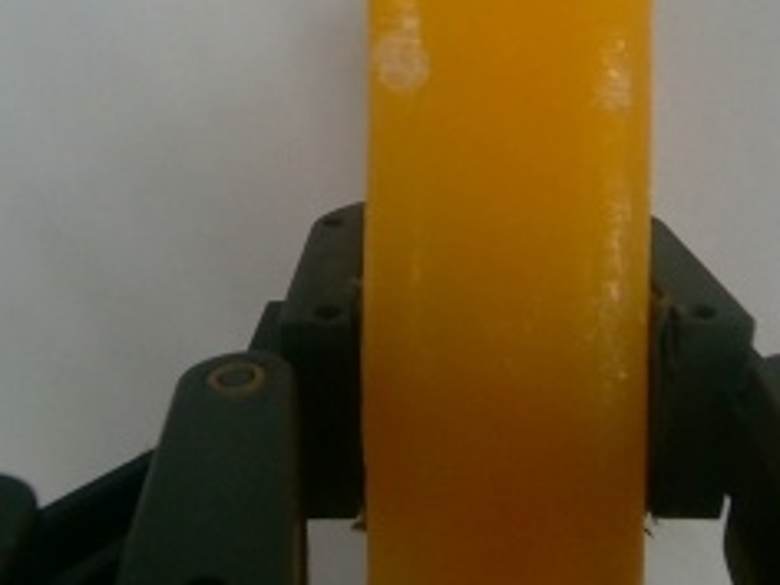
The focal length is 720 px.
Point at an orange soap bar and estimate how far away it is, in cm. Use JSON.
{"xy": [507, 213], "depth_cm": 5.6}
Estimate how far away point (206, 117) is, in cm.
13.8
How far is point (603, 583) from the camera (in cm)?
6.0
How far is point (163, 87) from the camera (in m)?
0.138
